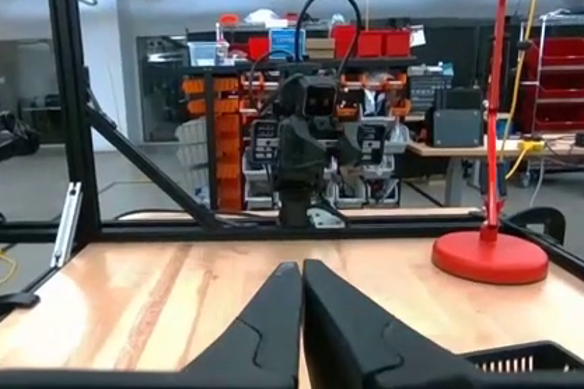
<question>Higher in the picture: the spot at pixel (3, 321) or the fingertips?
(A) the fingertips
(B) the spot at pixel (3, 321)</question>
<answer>(A)</answer>
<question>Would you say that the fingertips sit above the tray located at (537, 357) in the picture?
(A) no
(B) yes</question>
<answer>(B)</answer>
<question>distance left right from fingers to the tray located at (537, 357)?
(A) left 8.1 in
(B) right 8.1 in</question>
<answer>(B)</answer>
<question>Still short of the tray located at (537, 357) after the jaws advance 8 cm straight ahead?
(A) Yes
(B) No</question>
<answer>(A)</answer>
